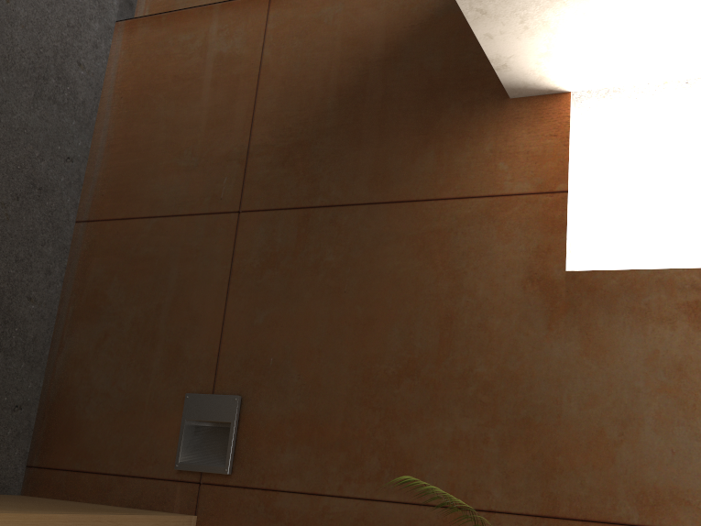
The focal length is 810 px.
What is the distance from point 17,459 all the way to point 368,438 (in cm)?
141

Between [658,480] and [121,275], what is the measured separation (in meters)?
2.07

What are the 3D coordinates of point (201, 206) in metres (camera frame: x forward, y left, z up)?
(3.11, 0.57, 0.21)

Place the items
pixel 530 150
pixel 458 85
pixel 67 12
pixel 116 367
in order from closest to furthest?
pixel 530 150, pixel 458 85, pixel 116 367, pixel 67 12

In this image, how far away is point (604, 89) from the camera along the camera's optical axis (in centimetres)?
255

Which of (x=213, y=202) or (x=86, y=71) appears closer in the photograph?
(x=213, y=202)

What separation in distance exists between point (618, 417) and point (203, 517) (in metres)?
1.39

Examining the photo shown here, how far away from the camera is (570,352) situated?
7.72 ft

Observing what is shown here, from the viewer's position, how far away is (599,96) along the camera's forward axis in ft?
8.52

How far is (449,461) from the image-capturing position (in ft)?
7.94

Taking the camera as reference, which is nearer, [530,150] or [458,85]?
[530,150]

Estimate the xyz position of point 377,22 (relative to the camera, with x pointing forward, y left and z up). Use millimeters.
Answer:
(3000, -99, 889)

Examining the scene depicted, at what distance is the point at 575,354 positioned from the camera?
235 centimetres

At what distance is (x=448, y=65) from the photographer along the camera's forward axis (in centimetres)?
282

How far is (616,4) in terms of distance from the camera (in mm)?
2114

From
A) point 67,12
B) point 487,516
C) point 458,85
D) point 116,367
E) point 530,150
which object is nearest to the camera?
point 487,516

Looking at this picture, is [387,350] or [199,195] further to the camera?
[199,195]

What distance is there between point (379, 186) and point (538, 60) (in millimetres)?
686

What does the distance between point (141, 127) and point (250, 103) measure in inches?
20.4

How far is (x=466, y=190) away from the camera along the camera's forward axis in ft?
8.69

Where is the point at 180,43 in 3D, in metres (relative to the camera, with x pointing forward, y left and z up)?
(3.41, 0.71, 0.91)

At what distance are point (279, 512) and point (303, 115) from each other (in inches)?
55.5

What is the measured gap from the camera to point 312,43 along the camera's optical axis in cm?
310
